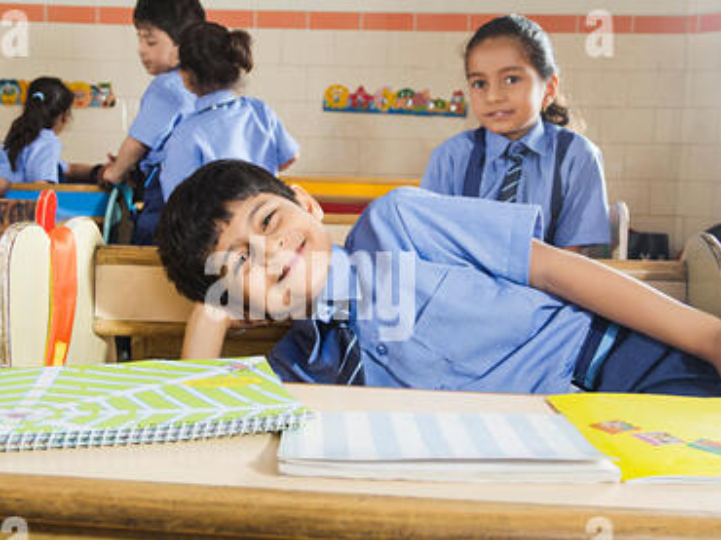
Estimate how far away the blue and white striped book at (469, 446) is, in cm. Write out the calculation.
Opposite edges: (276, 454), (606, 456)
Actual size ≈ 28.4 cm
Size in pixels = sqrt((606 - 276)^2 + (456 - 454)^2) = 330 px
Focal length ≈ 810 px
Distance from the camera = focal length * actual size / size in pixels = 810 * 28.4 / 330 = 69.7 cm
